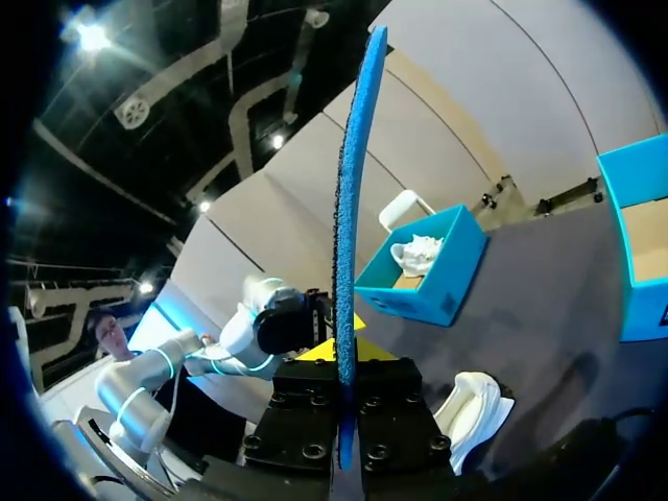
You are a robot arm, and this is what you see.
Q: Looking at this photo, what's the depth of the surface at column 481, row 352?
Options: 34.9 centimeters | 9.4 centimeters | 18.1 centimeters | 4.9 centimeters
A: 34.9 centimeters
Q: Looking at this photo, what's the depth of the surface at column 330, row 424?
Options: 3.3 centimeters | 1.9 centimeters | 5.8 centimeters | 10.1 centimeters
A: 5.8 centimeters
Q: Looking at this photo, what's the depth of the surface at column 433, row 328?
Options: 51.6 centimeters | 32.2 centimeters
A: 51.6 centimeters
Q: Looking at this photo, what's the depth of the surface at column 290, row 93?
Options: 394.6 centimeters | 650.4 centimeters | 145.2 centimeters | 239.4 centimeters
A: 394.6 centimeters
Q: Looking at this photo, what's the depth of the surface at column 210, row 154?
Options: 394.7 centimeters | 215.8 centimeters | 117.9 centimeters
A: 394.7 centimeters
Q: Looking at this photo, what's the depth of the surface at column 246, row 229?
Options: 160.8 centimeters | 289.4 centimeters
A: 160.8 centimeters
